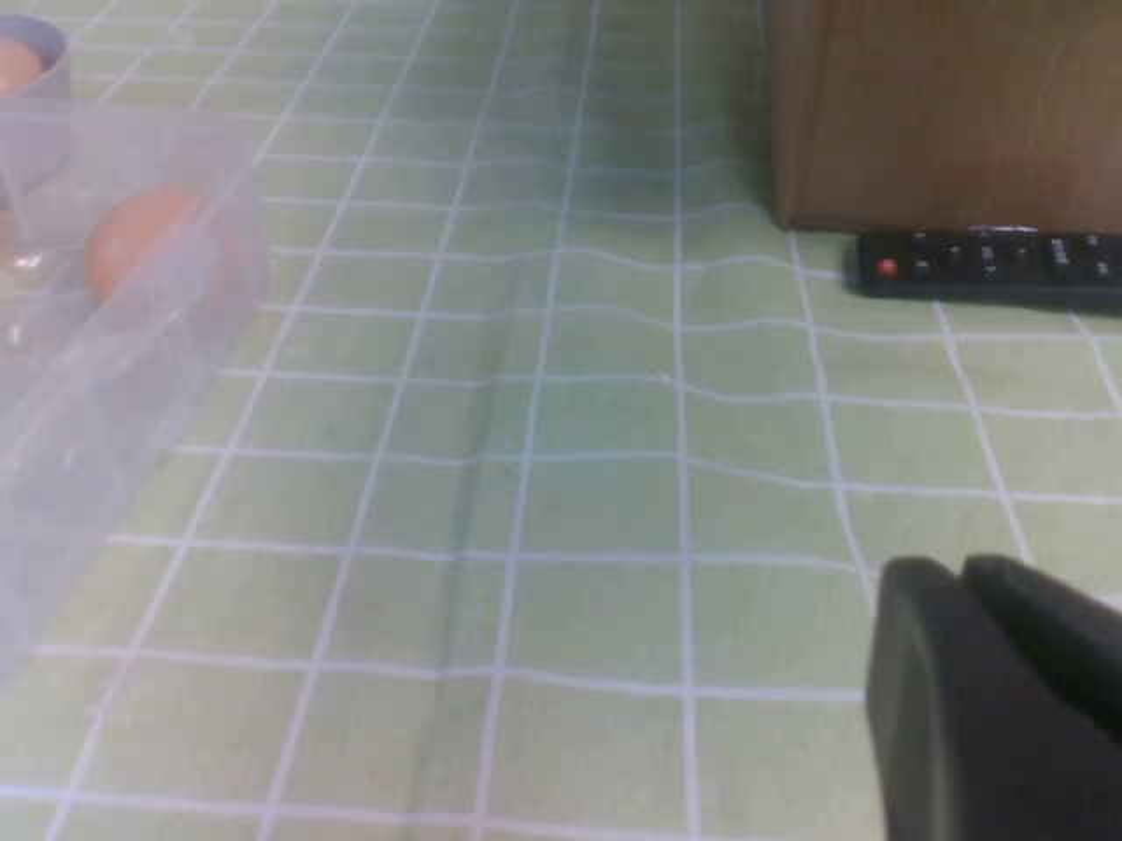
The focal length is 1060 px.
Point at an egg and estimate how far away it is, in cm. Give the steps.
Location: (127, 235)
Edge pixels: (86, 274), (179, 189)
Span in the image = sqrt((179 - 86)^2 + (274 - 189)^2) = 126 px
Physical span: about 4.2 cm
Distance from the camera = focal length * physical span / span in the image = 1060 * 4.2 / 126 = 35.3 cm
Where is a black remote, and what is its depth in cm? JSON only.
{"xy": [1003, 267], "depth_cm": 39.1}
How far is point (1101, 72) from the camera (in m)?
0.362
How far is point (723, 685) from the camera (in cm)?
26.2
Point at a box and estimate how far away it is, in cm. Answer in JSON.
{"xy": [952, 113], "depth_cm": 38.1}
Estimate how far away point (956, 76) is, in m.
0.371
